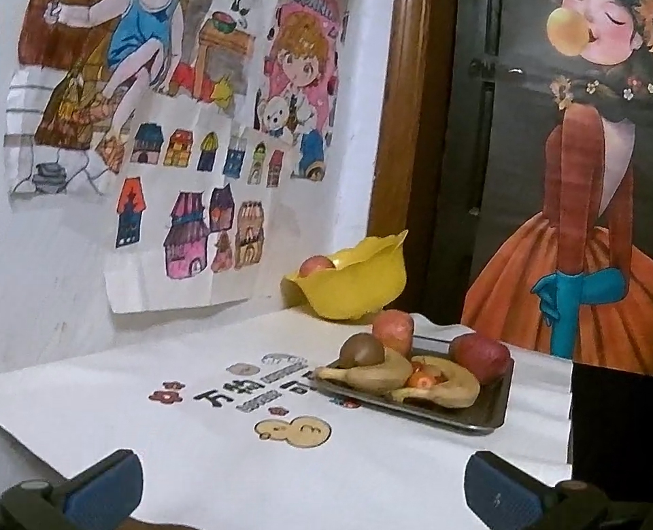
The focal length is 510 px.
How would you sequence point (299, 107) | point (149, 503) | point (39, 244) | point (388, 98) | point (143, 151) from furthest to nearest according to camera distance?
1. point (388, 98)
2. point (299, 107)
3. point (143, 151)
4. point (39, 244)
5. point (149, 503)

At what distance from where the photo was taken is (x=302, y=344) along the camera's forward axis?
0.689 m

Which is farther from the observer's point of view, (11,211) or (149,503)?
(11,211)

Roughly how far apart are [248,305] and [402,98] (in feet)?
1.714

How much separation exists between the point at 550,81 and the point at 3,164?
1156 mm

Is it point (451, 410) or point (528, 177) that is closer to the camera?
point (451, 410)

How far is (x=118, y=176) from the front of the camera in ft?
1.688

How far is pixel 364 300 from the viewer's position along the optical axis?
31.65 inches

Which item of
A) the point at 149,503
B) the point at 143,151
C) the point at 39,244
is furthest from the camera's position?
the point at 143,151

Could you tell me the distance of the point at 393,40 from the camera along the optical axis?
96.6 cm

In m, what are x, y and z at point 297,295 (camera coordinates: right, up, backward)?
(-0.052, -0.054, -0.908)

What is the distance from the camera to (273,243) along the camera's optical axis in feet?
2.708

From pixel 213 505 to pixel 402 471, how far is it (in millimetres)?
155

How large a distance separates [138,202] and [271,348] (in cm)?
25.2

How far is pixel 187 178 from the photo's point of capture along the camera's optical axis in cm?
61.3

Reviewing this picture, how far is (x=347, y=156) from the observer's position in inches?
40.20

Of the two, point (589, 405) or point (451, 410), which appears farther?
point (589, 405)

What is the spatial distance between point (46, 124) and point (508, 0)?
44.30 inches

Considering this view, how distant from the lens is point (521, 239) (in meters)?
1.146

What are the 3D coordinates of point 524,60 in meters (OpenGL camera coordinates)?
(0.483, 0.513, -1.102)

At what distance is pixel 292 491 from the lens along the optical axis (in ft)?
1.046

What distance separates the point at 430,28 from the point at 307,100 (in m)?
0.353

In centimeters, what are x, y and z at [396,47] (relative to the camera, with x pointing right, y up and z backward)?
(14.6, 44.9, -96.2)
